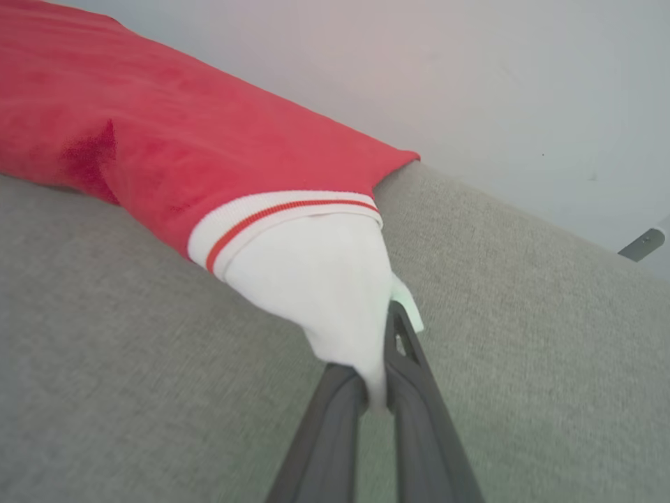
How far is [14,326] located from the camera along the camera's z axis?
0.452ft

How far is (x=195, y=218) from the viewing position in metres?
0.121

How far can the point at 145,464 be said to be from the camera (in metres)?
0.120

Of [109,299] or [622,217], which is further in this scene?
[622,217]

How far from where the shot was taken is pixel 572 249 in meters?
0.230

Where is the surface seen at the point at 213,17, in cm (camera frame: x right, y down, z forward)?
(-13.5, -26.1, 39.5)

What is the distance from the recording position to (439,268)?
0.192 m

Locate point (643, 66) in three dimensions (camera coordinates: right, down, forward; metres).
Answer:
(0.276, -0.167, 0.271)

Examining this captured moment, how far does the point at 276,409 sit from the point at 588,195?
0.429 m

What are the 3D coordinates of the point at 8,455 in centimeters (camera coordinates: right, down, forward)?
(-10.5, 6.6, 11.6)

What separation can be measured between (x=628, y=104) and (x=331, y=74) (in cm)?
30.8

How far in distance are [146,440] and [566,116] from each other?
41.9 centimetres

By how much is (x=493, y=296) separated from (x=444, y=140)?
0.270m

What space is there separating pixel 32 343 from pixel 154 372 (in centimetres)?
4.5

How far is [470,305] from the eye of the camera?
0.592 ft

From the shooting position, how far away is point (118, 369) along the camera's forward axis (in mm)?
135

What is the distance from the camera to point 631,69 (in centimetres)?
27.6

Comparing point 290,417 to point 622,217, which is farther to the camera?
point 622,217

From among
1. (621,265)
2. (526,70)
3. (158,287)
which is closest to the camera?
(158,287)

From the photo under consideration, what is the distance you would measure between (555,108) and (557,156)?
0.191 ft

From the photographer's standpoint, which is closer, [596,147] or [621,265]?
[621,265]

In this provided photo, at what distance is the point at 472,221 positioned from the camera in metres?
0.226

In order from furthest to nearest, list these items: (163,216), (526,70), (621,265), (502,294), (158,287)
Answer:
(526,70), (621,265), (502,294), (158,287), (163,216)
